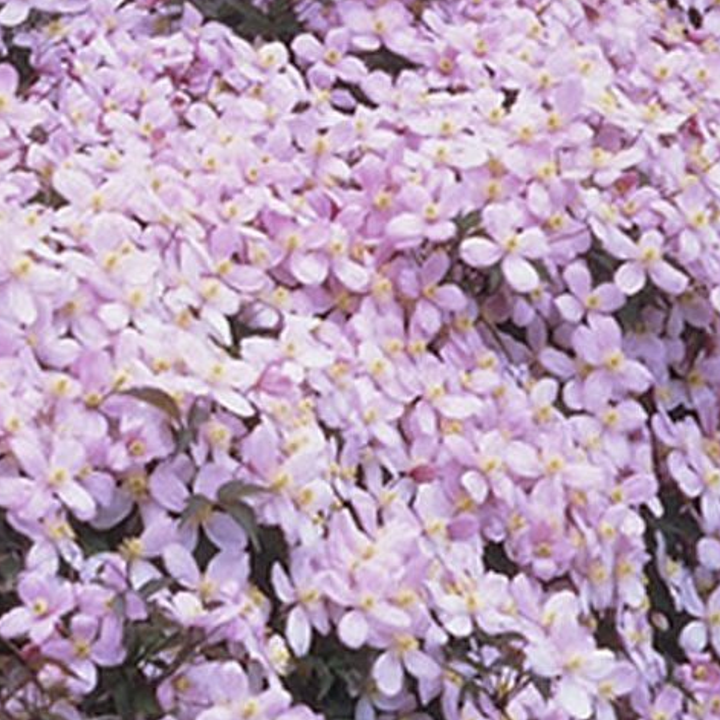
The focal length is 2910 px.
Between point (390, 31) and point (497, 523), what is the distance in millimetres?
868

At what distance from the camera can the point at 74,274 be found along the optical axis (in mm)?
2492

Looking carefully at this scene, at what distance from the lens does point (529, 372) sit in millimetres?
2926

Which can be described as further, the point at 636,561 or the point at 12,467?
the point at 636,561

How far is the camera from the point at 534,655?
8.22ft

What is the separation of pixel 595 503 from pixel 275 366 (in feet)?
1.31

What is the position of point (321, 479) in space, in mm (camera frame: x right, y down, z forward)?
(-32, 100, 2443)

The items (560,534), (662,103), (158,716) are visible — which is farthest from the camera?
(662,103)

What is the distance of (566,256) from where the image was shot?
9.57 ft

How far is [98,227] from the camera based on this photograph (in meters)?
2.56

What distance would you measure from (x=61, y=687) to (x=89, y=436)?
0.84 ft

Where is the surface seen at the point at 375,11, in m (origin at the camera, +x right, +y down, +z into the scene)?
(0.02, -0.41, 3.39)

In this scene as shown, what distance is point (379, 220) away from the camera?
2.89 meters

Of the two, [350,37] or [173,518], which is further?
[350,37]

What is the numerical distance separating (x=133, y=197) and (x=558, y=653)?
576 mm

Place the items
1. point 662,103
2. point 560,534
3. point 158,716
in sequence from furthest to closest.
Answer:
1. point 662,103
2. point 560,534
3. point 158,716

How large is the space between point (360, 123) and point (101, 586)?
902 mm

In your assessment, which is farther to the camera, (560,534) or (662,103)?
(662,103)

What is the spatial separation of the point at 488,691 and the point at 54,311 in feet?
1.61

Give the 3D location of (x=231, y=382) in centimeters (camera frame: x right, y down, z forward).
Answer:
(-11, 2, 241)

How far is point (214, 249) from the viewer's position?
107 inches

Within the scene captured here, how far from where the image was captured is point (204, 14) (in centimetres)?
353

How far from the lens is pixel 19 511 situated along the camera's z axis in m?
2.26
